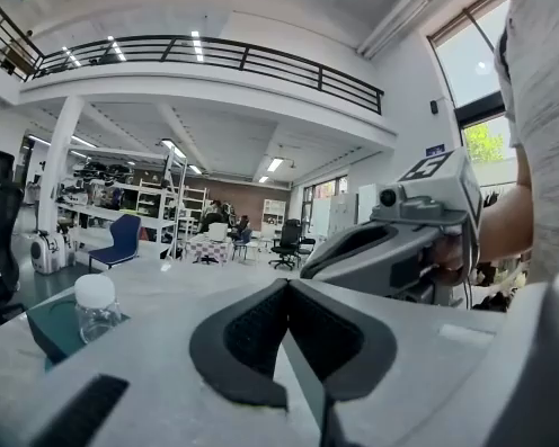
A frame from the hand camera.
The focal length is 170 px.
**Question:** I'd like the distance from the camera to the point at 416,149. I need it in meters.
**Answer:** Approx. 1.99 meters

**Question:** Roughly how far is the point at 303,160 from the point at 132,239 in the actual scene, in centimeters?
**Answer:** Approx. 415 centimeters

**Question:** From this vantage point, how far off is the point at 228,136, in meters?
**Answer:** Approx. 3.35 meters

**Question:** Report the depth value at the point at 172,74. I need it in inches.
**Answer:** Approx. 58 inches

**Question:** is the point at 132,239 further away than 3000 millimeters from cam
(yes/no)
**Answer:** No

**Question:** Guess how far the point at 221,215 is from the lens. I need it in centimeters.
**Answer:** Approx. 400 centimeters

